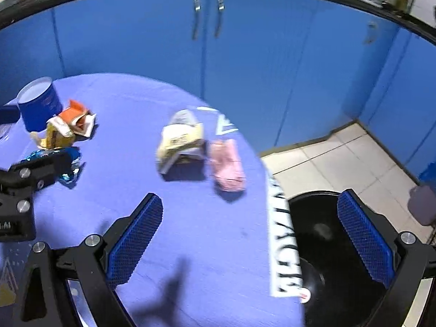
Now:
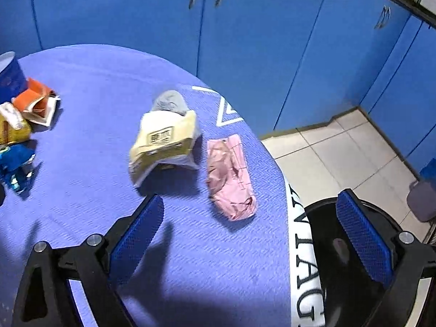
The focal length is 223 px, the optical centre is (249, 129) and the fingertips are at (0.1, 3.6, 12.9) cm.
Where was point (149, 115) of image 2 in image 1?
[168, 127]
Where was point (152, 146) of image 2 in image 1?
[173, 145]
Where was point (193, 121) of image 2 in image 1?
[202, 129]
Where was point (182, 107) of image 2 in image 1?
[193, 121]
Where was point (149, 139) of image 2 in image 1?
[171, 142]
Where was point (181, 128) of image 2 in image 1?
[193, 133]
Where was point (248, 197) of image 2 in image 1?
[239, 177]
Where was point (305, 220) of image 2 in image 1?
[283, 197]
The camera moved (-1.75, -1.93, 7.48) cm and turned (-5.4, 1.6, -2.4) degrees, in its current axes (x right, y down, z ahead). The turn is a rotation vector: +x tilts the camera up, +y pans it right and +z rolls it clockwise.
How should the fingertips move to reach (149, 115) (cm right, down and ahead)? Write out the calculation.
In image 1: (168, 127)
Lens distortion: too large to triangulate
Depth by eye ~ 17.7 cm
Right of the camera ~ -8.6 cm
Down from the camera ~ -1.3 cm
Offset = (right, down, depth) - fingertips = (-8.6, -1.3, 17.7) - (0.1, 3.6, 12.9) = (-8.7, -4.9, 4.8) cm
Between the fingers? no
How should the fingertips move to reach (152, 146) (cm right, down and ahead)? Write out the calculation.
In image 1: (173, 145)
Lens distortion: small
With the camera's turn undone = (173, 145) rotated by (5.4, -1.6, 2.4) degrees = (166, 121)
Disparity in y = 121 - 146 = -25 px
Pixels from centre = 121 - 129 = -8 px
Depth = (focal length * move down - pixels from centre * move ahead) / disparity = (223 * (-1.93) - (-8) * 7.48) / (-25) = (-430.39 - (-59.84)) / (-25) = -370.55 / (-25) = 14.8 cm
Right of the camera ~ -6.9 cm
Down from the camera ~ 1.2 cm
Offset = (right, down, depth) - fingertips = (-6.9, 1.2, 14.8) - (0.1, 3.6, 12.9) = (-7.0, -2.4, 1.9) cm
Between the fingers? no
